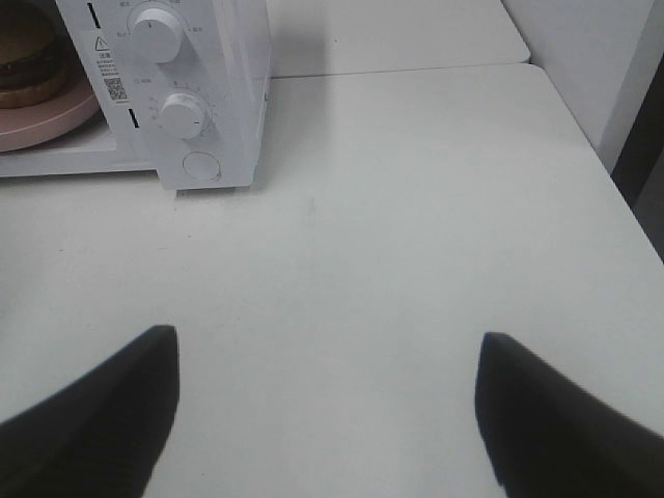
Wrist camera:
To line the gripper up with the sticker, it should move 0.179 metres left and 0.066 metres up.
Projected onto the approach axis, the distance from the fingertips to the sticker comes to 0.337 metres.
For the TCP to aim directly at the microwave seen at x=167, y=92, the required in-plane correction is 0.133 metres left and 0.023 metres up.
